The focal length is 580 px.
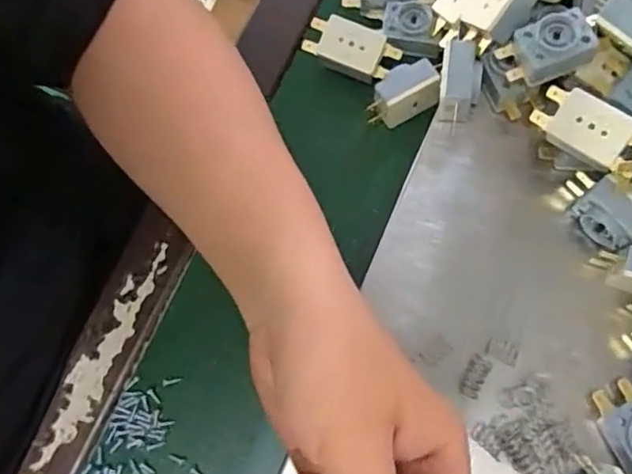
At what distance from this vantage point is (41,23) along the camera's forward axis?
0.30m

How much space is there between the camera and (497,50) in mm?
312

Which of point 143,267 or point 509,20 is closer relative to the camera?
point 509,20

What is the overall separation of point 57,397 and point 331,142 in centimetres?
22.3

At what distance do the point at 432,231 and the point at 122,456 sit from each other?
0.692ft

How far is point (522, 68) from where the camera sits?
0.30m

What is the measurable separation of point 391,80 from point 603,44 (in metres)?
0.12

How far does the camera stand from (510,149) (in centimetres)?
32.8

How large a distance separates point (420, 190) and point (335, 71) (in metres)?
0.10

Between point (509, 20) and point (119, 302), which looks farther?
point (119, 302)

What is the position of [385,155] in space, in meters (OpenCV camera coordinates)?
(0.046, -0.052, 0.371)

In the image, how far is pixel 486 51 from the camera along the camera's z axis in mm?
319

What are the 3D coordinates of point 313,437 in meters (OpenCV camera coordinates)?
(0.000, 0.071, 0.202)

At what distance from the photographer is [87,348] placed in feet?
1.12

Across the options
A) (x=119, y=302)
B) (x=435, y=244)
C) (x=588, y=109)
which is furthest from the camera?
(x=119, y=302)

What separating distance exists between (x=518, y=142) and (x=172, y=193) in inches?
7.65

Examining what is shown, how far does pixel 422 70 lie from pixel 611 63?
0.10m

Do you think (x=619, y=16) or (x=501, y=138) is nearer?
(x=619, y=16)

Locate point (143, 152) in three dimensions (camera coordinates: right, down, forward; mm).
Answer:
(-87, -43, 310)

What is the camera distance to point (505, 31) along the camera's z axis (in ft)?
1.01

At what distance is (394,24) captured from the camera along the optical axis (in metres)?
0.36

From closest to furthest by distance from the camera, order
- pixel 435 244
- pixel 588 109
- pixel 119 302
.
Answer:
1. pixel 588 109
2. pixel 435 244
3. pixel 119 302

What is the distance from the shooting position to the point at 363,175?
37.7 centimetres
